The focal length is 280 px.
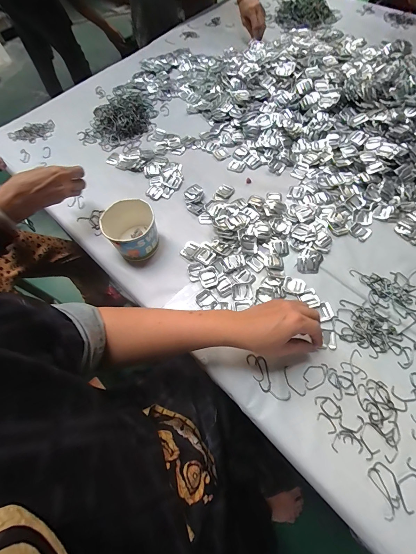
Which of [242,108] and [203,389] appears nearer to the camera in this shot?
[203,389]

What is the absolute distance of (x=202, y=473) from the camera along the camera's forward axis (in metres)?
0.363

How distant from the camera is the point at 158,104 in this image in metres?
0.742

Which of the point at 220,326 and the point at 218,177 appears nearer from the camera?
the point at 220,326

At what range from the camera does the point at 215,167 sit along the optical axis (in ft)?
2.030

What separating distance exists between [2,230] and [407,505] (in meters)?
0.661

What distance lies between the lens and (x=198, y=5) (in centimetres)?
96.4

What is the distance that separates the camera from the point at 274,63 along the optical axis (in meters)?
0.697

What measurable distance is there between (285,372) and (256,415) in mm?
74

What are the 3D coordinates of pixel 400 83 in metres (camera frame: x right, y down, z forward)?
(0.416, -0.417, 0.599)

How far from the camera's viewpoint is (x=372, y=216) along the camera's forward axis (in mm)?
524

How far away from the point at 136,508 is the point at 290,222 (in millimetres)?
470

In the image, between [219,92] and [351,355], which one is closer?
[351,355]

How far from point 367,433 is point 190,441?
0.781ft

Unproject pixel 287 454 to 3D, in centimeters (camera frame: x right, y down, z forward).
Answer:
(10.5, 23.6, 36.9)

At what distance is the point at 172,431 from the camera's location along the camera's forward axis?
0.386 meters

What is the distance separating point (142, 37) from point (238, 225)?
1032 millimetres

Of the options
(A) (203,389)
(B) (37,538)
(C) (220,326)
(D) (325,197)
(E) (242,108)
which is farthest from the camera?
(E) (242,108)

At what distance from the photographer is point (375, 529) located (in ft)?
1.067

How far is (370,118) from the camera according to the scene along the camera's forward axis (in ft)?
1.917

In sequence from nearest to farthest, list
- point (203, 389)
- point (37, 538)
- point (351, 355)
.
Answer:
point (37, 538), point (351, 355), point (203, 389)

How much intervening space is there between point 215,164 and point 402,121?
0.390 m

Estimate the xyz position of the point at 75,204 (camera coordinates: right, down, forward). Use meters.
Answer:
(-0.283, -0.155, 0.591)
